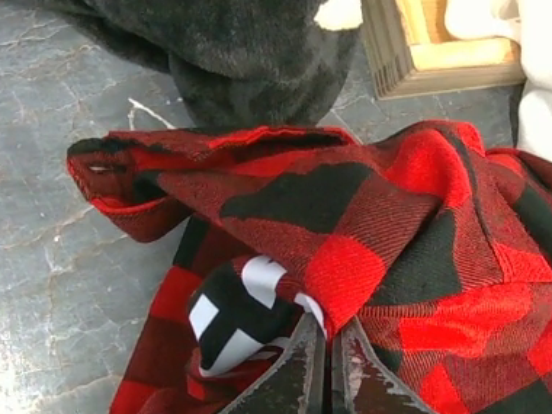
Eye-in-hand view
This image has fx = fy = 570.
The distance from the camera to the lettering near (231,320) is 6.1in.
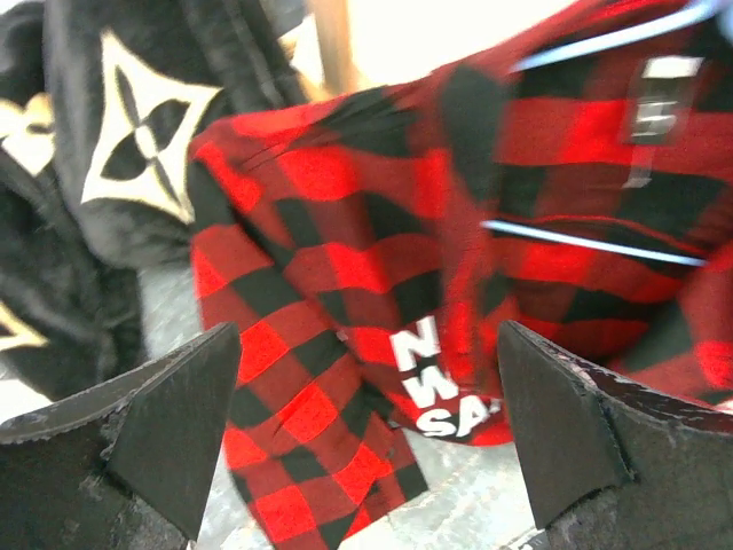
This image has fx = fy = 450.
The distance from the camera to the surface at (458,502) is 15.6in.
